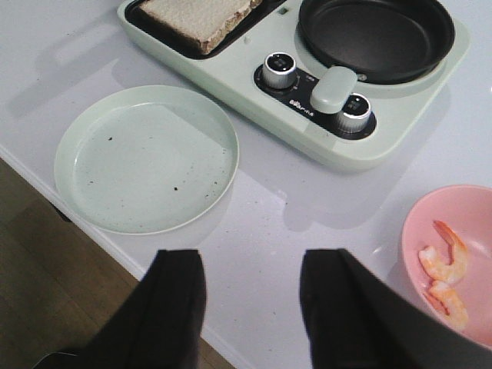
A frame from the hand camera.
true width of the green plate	18 centimeters
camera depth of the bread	42 centimeters
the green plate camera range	40 centimeters
